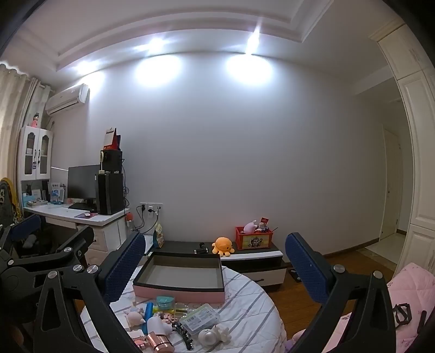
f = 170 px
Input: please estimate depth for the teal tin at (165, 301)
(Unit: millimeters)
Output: I'd estimate 352 millimeters.
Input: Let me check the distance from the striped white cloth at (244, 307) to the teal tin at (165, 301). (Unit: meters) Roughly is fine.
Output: Approximately 0.22 meters.
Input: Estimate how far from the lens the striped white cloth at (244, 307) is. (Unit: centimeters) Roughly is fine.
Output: About 39 centimeters from the camera.
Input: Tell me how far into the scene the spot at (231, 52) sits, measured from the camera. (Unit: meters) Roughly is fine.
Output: It's roughly 1.53 meters from the lens.
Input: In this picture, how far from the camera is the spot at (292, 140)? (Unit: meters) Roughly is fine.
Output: 1.63 meters from the camera.
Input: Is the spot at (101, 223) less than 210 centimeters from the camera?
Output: yes
